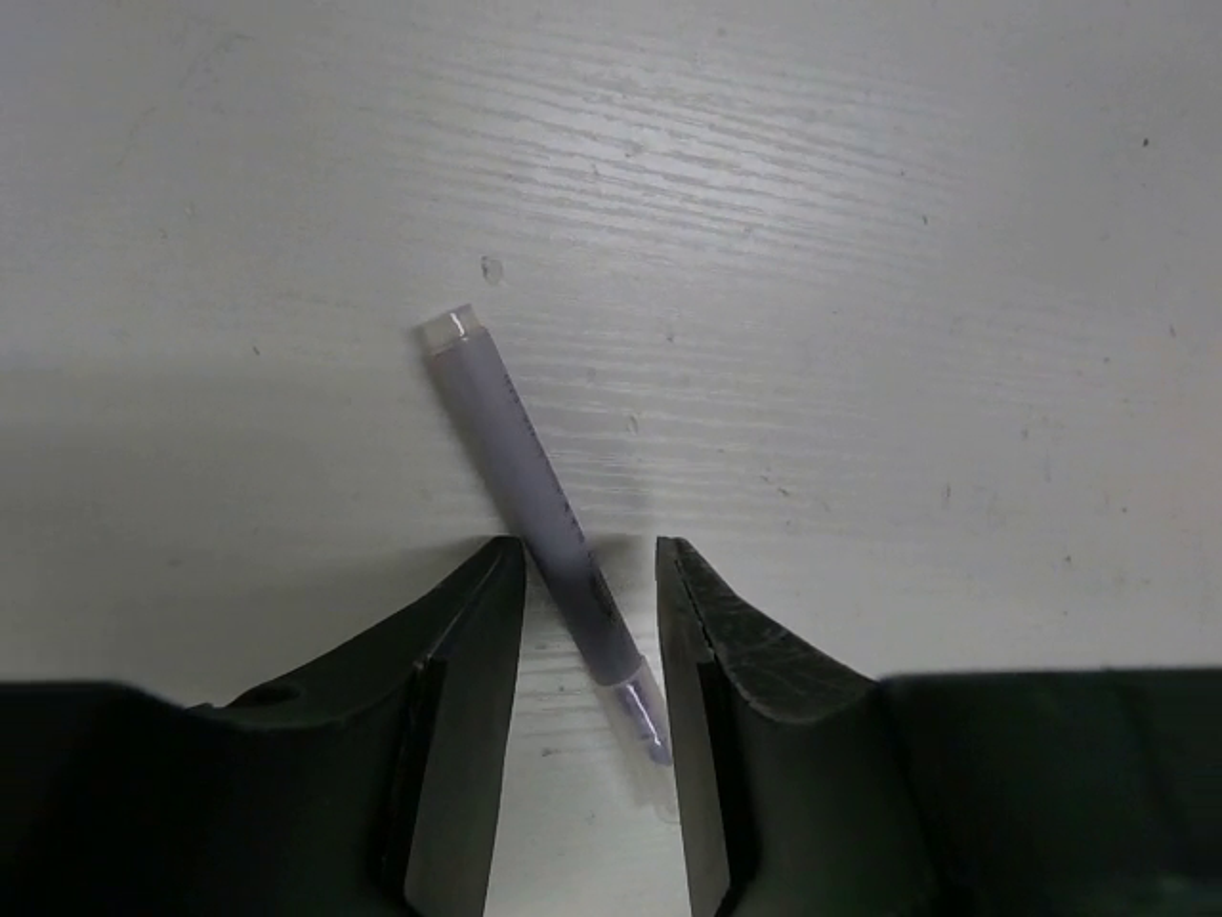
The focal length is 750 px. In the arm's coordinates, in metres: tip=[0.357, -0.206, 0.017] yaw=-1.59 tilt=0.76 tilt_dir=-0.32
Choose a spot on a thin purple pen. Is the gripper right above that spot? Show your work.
Thin purple pen: pixel (529, 484)
Spot straight below the gripper: (582, 545)
Error right in the image ≈ -0.011 m
Error up in the image ≈ 0.014 m
Image right, in the arm's axes = (cos(yaw), sin(yaw)) = (cos(-1.59), sin(-1.59)) = (-0.019, -1.000)
Image up, in the arm's axes = (-sin(yaw), cos(yaw)) = (1.000, -0.019)
Move = error right × image right + error up × image up = -0.011 × (-0.019, -1.000) + 0.014 × (1.000, -0.019) = (0.014, 0.011) m
Goal = tip + move = (0.357, -0.206) + (0.014, 0.011) = (0.371, -0.195) m
Length of the move = √(0.014² + 0.011²) = 0.018 m
Lined up (within 0.02 m)? 0.018 < 0.02, so yes
